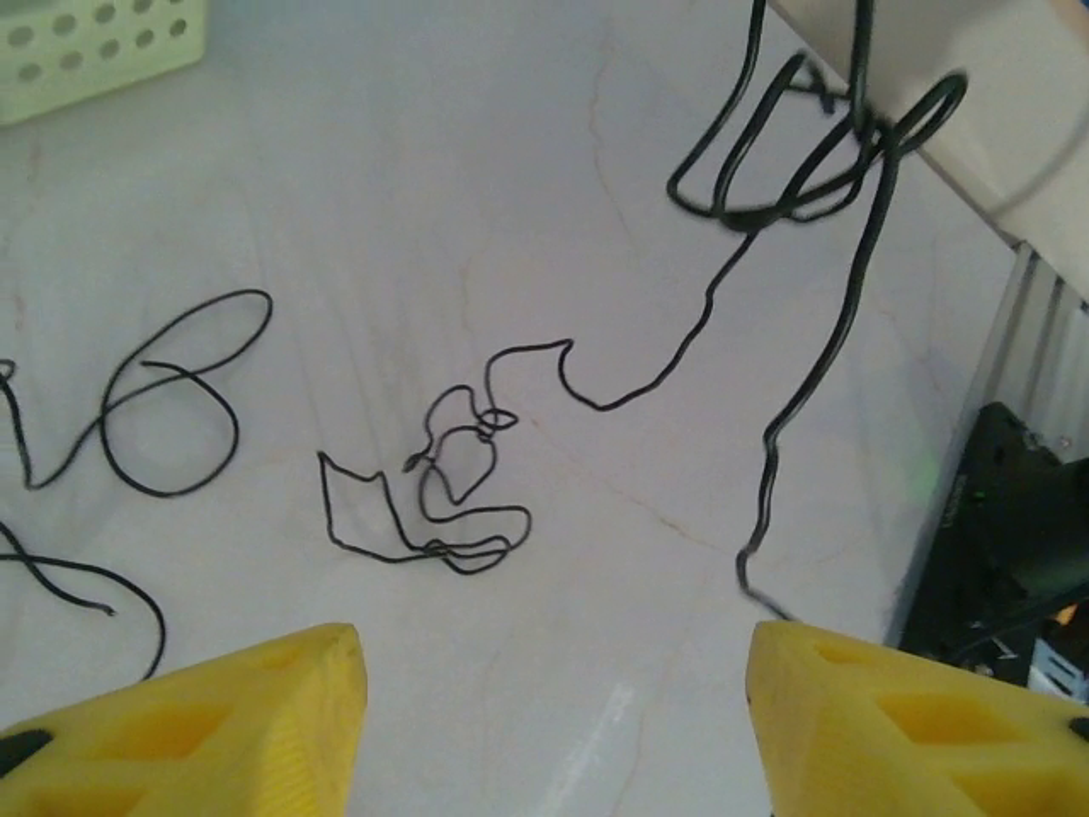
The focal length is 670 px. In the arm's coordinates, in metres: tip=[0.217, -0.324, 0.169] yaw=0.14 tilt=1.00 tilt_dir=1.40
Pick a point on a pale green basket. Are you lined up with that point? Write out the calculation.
Pale green basket: pixel (70, 51)
Going straight down, the gripper lands at: (361, 715)
Gap right in the image ≈ -0.132 m
Gap up in the image ≈ 0.208 m
Image right, in the arm's axes = (cos(yaw), sin(yaw)) = (cos(0.14), sin(0.14)) = (0.990, 0.140)
Image up, in the arm's axes = (-sin(yaw), cos(yaw)) = (-0.140, 0.990)
Move = gap right * image right + gap up * image up = -0.132 * (0.990, 0.140) + 0.208 * (-0.140, 0.990) = (-0.160, 0.187) m
New position = tip + move = (0.217, -0.324) + (-0.160, 0.187) = (0.057, -0.137) m
Distance to move = sqrt((-0.160)^2 + 0.187^2) = 0.246 m
Lined up (within 0.02 m)? 0.246 >= 0.02, so no
